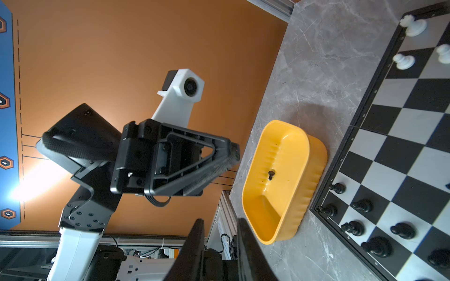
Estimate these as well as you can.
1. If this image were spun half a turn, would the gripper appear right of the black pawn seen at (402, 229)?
yes
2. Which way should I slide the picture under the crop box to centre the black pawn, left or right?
left
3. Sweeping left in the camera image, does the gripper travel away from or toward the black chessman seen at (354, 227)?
away from
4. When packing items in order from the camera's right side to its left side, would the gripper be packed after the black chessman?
yes
